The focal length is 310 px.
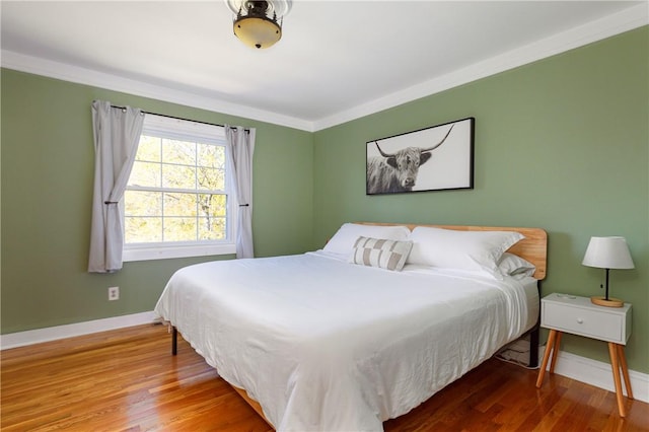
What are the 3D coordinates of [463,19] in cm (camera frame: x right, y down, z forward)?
(93, -130, 206)

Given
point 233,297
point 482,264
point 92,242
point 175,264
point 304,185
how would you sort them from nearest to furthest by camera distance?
1. point 233,297
2. point 482,264
3. point 92,242
4. point 175,264
5. point 304,185

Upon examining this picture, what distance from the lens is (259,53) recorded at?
248 centimetres

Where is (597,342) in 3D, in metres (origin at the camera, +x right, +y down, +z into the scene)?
(1.84, 0.85, 2.08)

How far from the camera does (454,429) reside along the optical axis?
5.22ft

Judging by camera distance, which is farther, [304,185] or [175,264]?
[304,185]

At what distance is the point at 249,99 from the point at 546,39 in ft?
9.11

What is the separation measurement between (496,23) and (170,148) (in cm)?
316

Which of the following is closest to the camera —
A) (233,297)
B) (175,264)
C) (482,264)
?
(233,297)

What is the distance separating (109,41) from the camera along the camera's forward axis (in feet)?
7.62

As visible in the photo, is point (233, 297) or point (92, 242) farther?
point (92, 242)

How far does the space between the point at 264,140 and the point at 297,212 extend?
3.46ft

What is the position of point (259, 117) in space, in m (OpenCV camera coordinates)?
(-0.82, -1.25, 3.91)

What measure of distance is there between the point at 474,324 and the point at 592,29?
214 cm

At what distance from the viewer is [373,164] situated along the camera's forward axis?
356cm

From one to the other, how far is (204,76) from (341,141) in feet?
5.83

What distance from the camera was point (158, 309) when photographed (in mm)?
2418

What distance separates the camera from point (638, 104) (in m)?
1.94

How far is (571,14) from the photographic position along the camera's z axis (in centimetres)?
201

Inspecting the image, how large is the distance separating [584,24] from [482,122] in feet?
2.81

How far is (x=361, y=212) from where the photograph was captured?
376cm

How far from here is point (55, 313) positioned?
2740 millimetres

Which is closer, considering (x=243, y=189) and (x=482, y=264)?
(x=482, y=264)
